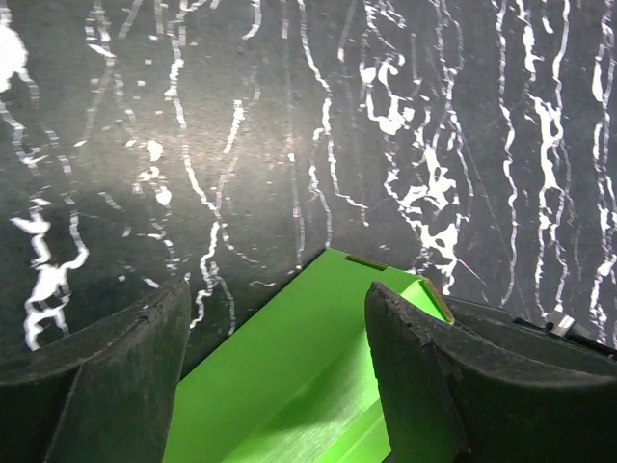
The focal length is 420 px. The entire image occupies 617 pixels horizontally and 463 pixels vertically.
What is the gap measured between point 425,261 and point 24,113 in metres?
0.226

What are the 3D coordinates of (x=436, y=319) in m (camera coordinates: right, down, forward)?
(0.031, 0.021, 0.102)

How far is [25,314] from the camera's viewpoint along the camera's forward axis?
175 mm

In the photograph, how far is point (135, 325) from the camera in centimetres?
9.4

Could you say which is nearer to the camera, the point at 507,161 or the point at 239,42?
the point at 239,42

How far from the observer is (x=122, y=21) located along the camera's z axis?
0.596 feet

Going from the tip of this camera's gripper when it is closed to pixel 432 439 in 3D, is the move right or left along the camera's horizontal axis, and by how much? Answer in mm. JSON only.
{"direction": "right", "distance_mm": 36}

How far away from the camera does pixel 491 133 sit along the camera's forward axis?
277 mm

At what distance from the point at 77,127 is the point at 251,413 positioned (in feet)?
0.463

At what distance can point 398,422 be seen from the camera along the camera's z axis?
0.105 metres

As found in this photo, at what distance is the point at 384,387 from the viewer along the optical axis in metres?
0.120

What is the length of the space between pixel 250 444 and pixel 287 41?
0.610 ft

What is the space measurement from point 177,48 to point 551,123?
254mm

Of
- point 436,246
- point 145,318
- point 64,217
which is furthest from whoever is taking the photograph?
point 436,246

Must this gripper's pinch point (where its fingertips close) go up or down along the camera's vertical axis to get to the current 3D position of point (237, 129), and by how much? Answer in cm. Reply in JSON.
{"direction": "up", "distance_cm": 7.0}

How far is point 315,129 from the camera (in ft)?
0.740

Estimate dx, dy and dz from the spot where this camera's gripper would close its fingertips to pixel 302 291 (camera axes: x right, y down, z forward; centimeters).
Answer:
(0.8, 1.1, 5.7)

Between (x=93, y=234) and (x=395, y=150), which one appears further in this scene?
(x=395, y=150)

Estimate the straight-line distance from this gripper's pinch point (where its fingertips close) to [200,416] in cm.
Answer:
6.7

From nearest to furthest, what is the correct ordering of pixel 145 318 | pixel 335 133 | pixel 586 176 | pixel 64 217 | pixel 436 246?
pixel 145 318 → pixel 64 217 → pixel 335 133 → pixel 436 246 → pixel 586 176

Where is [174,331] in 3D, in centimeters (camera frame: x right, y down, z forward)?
(-4.0, 3.0, 12.1)

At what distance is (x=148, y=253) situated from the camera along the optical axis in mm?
195

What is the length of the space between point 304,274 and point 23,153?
0.142 metres

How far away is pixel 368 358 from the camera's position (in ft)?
0.503

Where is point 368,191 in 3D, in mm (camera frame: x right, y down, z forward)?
(34, -23, 243)

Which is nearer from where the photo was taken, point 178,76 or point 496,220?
point 178,76

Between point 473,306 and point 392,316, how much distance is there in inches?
5.05
